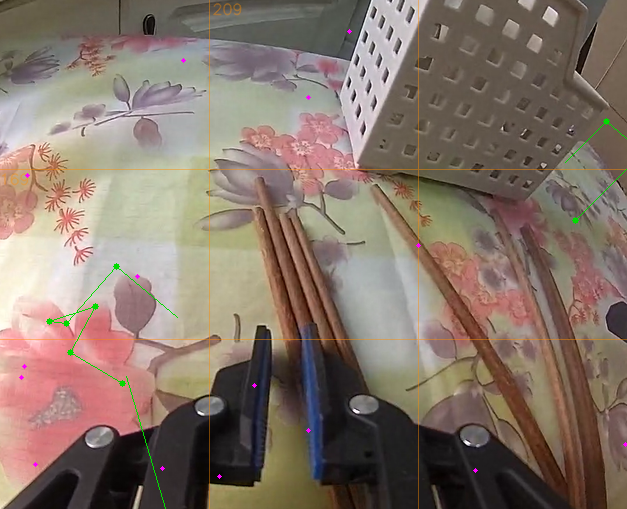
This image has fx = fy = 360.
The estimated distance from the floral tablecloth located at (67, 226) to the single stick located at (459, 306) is 18.9 centimetres.
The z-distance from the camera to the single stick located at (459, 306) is 16.7 centimetres.
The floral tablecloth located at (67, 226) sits 13.4 centimetres from the camera.
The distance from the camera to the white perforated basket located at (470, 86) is 15.6 centimetres.
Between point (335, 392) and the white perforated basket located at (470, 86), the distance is 15.6 centimetres.
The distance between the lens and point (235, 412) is 7.5 centimetres.
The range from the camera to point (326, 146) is 21.2 centimetres.
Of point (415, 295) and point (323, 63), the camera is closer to point (415, 295).
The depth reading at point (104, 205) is 14.6 centimetres.
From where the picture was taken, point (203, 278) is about 14.2 centimetres away.
